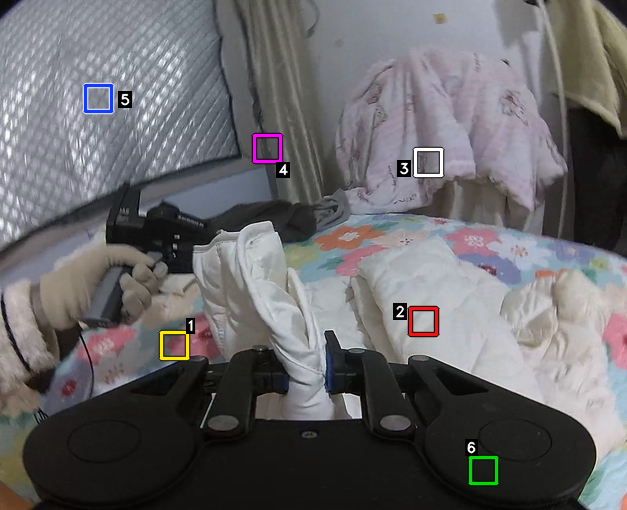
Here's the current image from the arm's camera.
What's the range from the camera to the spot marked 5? Roughly 0.864m from the viewpoint.
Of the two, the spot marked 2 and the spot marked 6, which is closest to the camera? The spot marked 6 is in front.
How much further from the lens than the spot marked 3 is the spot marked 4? 0.712m more distance.
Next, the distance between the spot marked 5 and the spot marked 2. About 1.431m.
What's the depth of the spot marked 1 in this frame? Estimated at 0.486m.
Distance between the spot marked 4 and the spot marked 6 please They're about 1.634m apart.
